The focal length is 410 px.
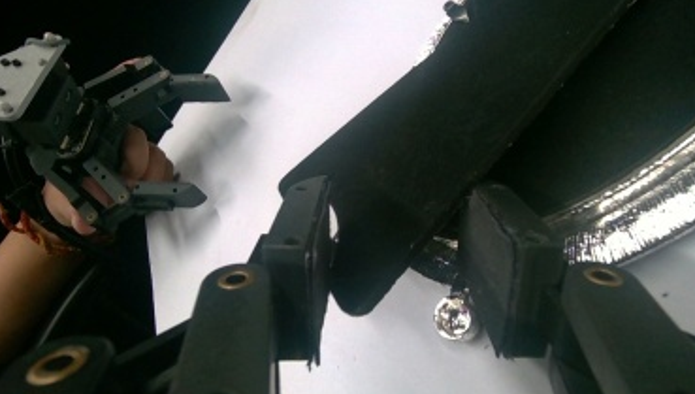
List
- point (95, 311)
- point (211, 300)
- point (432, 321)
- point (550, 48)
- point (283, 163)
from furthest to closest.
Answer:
point (95, 311) > point (283, 163) > point (432, 321) > point (550, 48) > point (211, 300)

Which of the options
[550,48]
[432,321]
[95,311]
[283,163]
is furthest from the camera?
[95,311]

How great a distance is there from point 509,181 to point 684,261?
0.132ft

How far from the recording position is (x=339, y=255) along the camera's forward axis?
4.21 inches

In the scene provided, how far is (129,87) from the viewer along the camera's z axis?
30.7 centimetres

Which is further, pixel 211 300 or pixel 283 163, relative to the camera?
pixel 283 163

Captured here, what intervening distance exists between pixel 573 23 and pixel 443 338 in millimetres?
91

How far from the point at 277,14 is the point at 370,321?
1.040ft

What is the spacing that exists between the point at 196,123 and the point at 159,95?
9.4 cm

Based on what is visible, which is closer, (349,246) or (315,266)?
(315,266)

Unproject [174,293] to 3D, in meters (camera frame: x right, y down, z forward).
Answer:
(-0.113, 0.063, 0.273)

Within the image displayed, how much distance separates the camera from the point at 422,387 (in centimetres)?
11.8

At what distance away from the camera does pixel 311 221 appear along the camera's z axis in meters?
0.081

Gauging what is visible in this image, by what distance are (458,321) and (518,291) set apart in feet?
0.155

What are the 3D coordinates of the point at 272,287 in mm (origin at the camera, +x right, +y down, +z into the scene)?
(-13, 16, 73)

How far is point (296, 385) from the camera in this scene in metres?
0.156

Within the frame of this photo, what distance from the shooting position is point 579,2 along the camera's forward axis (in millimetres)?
101

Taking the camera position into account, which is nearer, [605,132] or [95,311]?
[605,132]

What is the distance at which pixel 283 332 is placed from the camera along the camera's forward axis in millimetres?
75

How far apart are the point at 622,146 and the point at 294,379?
13.4 cm

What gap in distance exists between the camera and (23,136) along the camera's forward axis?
0.265 metres

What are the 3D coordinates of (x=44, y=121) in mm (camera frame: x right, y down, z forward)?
(-185, -46, 254)

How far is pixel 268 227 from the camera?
0.727ft
